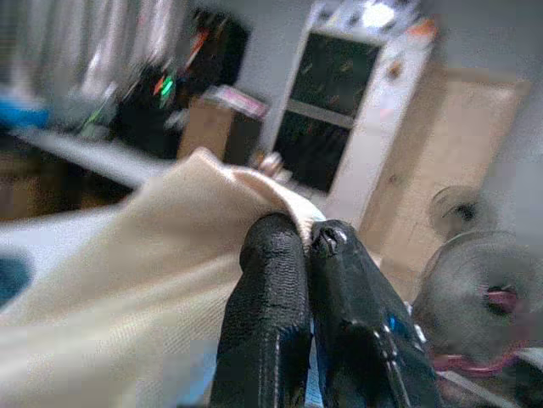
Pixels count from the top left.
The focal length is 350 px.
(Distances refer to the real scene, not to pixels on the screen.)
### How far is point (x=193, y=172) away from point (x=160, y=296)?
~4.0 cm

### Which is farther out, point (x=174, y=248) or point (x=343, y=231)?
point (x=174, y=248)

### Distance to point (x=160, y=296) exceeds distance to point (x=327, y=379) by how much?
~4.6 cm

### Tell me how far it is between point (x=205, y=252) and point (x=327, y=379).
~5.9 cm

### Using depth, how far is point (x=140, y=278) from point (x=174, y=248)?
~1.6 cm

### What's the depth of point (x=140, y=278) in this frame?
~11.4 cm

